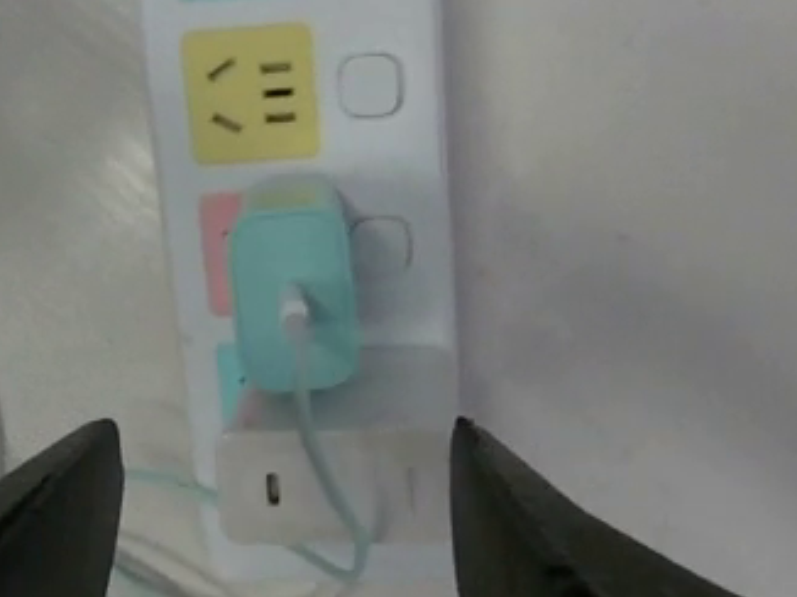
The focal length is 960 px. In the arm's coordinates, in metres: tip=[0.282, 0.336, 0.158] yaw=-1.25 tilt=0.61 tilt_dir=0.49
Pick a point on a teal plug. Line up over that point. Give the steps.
Teal plug: pixel (292, 231)
Spot straight below the gripper: (333, 322)
Gap right in the picture ≈ -0.009 m
Gap up in the picture ≈ 0.021 m
Picture right, in the arm's axes = (cos(yaw), sin(yaw)) = (cos(-1.25), sin(-1.25)) = (0.315, -0.949)
Picture up, in the arm's axes = (-sin(yaw), cos(yaw)) = (0.949, 0.315)
Move = gap right * picture right + gap up * picture up = -0.009 * (0.315, -0.949) + 0.021 * (0.949, 0.315) = (0.017, 0.015) m
Target = tip + move = (0.282, 0.336) + (0.017, 0.015) = (0.299, 0.351) m
Length of the move = sqrt(0.017^2 + 0.015^2) = 0.023 m
Lined up before moving (within 0.02 m)? 0.023 >= 0.02, so no
